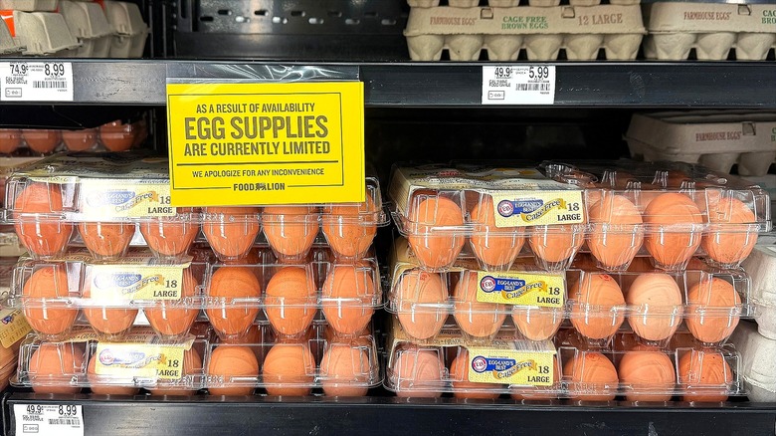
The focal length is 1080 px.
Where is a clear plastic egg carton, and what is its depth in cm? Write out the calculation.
Position in the image: (560, 372)
Opposite edges: (387, 366), (739, 378)
Apparent span = √((739 - 387)² + (378 - 366)²) = 352 px
Real span ≈ 31.8 cm
Distance from the camera = focal length × real span / apparent span = 1080 × 31.8 / 352 = 97.6 cm
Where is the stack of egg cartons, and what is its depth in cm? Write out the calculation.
Position in the image: (661, 282)
Opposite edges: (647, 399), (677, 164)
Apparent span = √((677 - 647)² + (399 - 164)²) = 237 px
Real span ≈ 21.4 cm
Distance from the camera = focal length × real span / apparent span = 1080 × 21.4 / 237 = 97.5 cm
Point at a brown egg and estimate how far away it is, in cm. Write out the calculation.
Position in the image: (229, 292)
Opposite edges: (229, 336), (237, 267)
Apparent span = √((237 - 229)² + (336 - 267)²) = 69 px
Real span ≈ 6.3 cm
Distance from the camera = focal length × real span / apparent span = 1080 × 6.3 / 69 = 98.6 cm
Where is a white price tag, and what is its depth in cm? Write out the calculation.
Position in the image: (518, 85)
Opposite edges: (483, 85), (554, 84)
Apparent span = √((554 - 483)² + (85 - 84)²) = 71 px
Real span ≈ 6.0 cm
Distance from the camera = focal length × real span / apparent span = 1080 × 6.0 / 71 = 91.3 cm
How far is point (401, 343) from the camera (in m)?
0.99
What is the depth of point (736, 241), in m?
0.97
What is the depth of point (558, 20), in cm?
101.0
